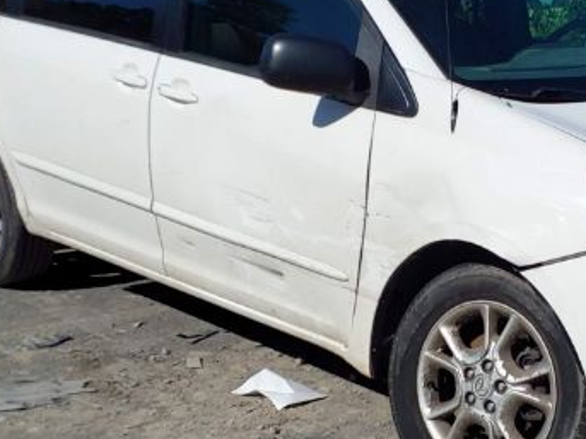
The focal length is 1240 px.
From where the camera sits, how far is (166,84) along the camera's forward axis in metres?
4.66

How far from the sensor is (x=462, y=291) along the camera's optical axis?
359cm

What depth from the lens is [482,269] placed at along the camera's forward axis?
3.54 meters

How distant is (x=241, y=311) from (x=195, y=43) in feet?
3.25

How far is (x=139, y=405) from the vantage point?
4621mm

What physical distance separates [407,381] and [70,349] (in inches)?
75.8

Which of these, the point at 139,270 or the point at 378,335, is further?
the point at 139,270

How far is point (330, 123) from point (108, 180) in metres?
1.31

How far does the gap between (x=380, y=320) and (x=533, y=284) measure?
2.28 feet

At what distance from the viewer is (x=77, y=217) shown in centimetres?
530

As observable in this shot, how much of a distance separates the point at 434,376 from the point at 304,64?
1.03 meters

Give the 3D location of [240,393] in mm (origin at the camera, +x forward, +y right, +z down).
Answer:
(4677, -193, 648)

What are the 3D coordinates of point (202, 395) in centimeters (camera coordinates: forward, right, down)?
(469, -33, 65)

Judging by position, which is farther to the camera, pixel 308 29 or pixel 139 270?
pixel 139 270

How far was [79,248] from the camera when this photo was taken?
5.43 m

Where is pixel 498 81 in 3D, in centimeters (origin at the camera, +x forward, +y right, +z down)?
(382, 63, -43)

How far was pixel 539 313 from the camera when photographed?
11.0ft

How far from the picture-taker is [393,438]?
4.23 metres

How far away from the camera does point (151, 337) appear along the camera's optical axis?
5371mm

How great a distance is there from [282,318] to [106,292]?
6.09 ft
